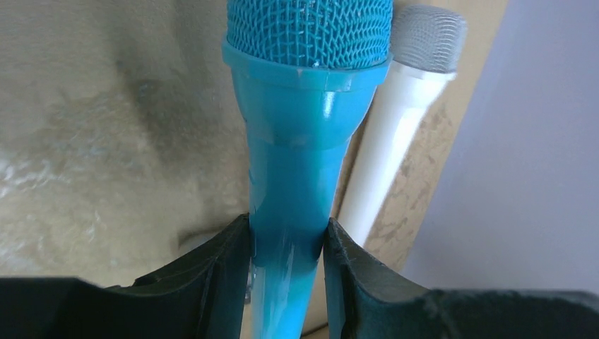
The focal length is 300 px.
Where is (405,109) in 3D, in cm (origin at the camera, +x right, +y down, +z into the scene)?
(6.6, -4.0, 19.7)

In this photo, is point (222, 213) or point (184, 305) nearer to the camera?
point (184, 305)

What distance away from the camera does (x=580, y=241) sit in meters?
0.337

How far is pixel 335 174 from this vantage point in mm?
110

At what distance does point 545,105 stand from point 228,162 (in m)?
0.334

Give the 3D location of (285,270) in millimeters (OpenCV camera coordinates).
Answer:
(-8, 42, 130)

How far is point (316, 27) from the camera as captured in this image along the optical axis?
74 millimetres

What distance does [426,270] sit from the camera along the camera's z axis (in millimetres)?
542

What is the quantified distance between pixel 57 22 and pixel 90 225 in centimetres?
8.9

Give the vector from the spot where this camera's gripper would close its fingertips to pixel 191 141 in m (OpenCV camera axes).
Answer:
(-0.049, -0.040, 0.004)

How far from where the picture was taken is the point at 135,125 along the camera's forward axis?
0.131m

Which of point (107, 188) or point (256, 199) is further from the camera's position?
point (107, 188)

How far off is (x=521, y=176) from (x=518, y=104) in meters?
0.089

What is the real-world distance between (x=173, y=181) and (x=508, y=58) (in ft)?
1.162

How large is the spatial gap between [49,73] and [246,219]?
8.9 cm

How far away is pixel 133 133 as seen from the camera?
0.132 meters

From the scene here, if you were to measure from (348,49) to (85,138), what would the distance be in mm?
110

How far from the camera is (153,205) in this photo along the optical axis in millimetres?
158

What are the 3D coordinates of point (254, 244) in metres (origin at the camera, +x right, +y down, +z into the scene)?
(-0.021, 0.031, 0.130)

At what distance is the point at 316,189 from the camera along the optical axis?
0.107m

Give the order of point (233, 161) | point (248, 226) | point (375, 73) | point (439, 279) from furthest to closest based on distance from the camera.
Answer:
point (439, 279)
point (233, 161)
point (248, 226)
point (375, 73)

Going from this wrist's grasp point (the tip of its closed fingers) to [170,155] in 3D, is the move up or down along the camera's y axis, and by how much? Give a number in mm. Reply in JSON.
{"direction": "up", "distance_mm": 32}

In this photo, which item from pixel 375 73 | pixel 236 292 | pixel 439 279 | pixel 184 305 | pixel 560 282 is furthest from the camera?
pixel 439 279

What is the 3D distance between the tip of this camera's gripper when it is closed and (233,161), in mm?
53

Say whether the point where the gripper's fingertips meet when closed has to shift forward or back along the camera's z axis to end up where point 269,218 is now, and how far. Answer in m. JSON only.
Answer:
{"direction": "back", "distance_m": 0.033}

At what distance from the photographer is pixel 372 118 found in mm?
217

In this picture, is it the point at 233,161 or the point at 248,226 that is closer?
the point at 248,226
